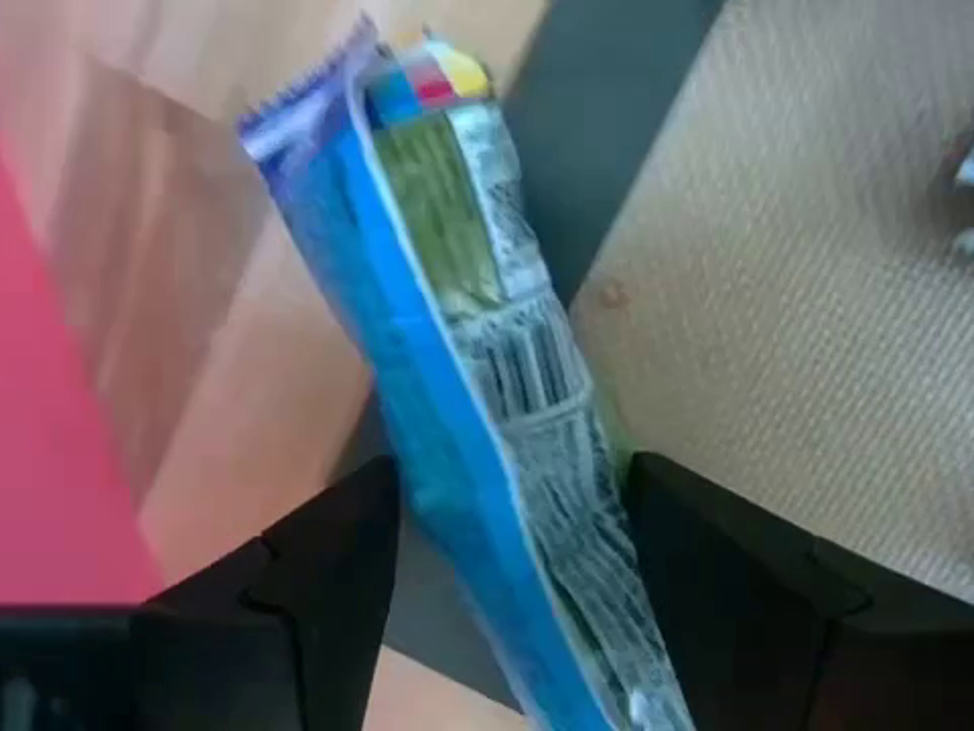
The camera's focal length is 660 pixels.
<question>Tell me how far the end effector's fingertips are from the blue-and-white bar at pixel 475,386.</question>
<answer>roughly 3.0 centimetres</answer>
